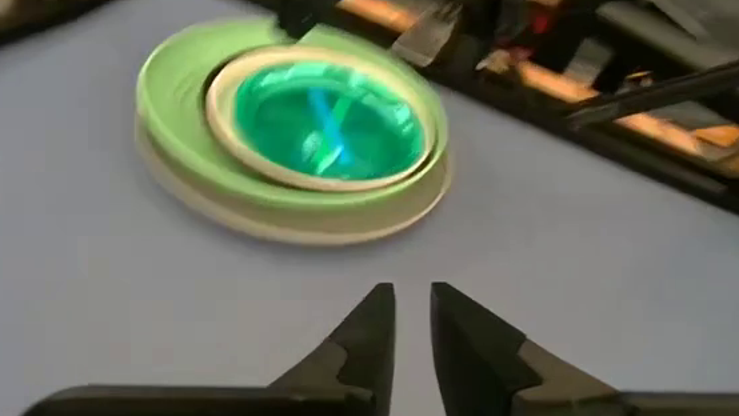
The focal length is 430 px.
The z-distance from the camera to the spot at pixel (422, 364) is 27.3 centimeters.
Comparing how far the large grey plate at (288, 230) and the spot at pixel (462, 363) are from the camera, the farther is the large grey plate at (288, 230).
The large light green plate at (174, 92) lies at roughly 35.0 centimeters from the camera.
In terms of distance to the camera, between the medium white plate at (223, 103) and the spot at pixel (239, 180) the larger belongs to the medium white plate at (223, 103).
